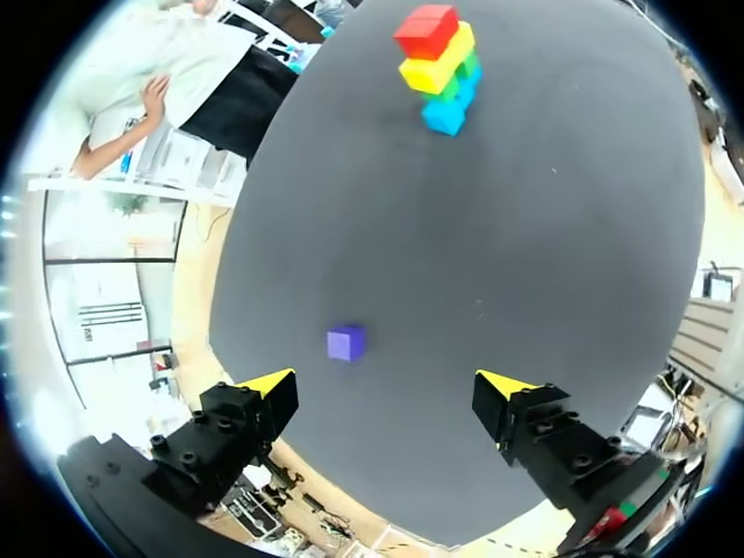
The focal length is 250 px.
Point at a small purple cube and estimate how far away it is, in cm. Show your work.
Pixel: (347, 337)
Endpoints: (328, 343), (363, 343)
Apparent span = 363 - 328 = 35 px
True span ~ 3.7 cm
Depth = focal length * true span / apparent span = 250 * 3.7 / 35 = 26.4 cm
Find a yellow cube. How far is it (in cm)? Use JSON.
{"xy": [427, 76], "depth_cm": 14.0}
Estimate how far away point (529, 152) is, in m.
0.184
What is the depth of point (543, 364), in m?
0.187
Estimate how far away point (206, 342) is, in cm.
197.7
